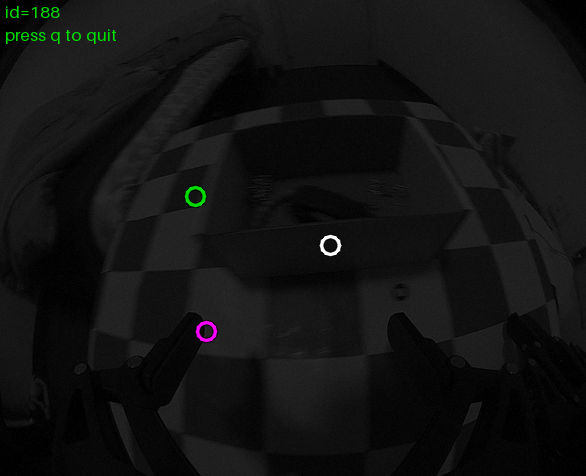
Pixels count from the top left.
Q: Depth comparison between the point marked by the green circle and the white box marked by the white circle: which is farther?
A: The point marked by the green circle.
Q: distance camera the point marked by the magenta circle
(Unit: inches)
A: 6.6 in.
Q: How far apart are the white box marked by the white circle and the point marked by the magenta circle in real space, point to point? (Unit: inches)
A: 4.8 in.
